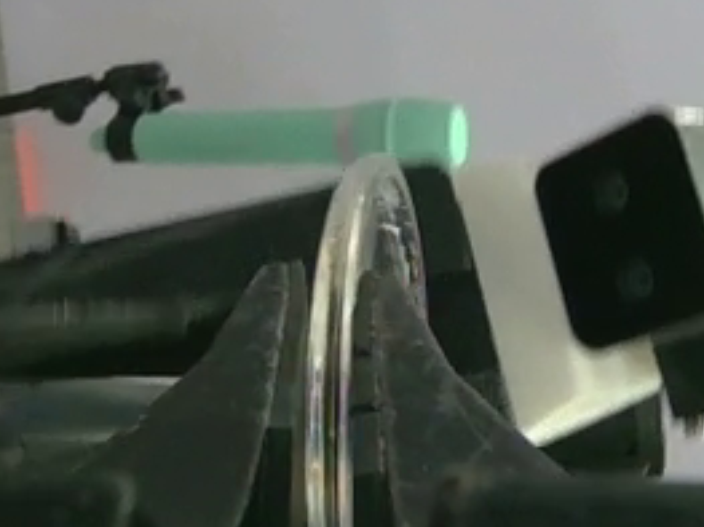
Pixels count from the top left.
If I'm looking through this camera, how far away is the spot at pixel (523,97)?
908 millimetres
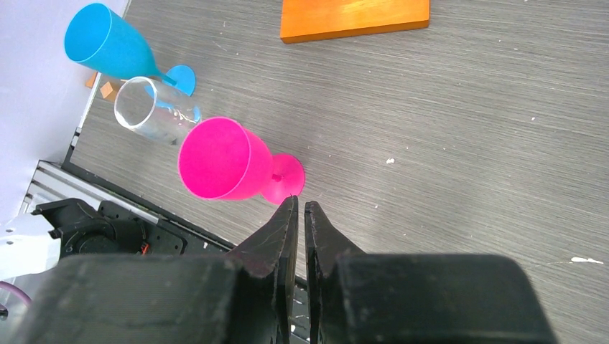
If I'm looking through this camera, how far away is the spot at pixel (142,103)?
350 millimetres
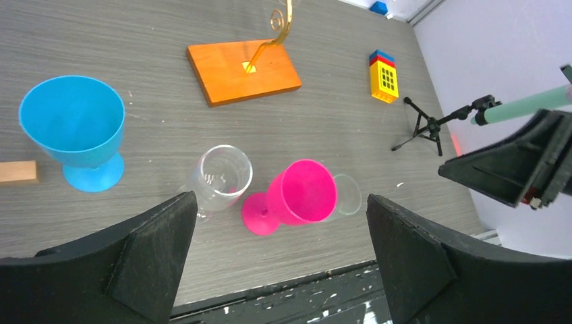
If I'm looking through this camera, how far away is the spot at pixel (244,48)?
587 millimetres
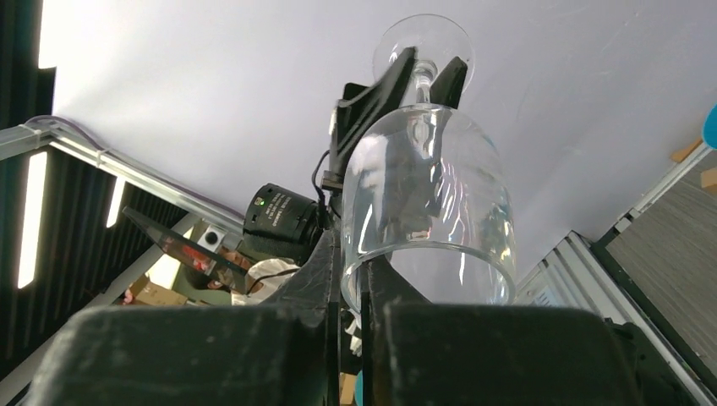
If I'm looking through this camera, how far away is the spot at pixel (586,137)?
578 millimetres
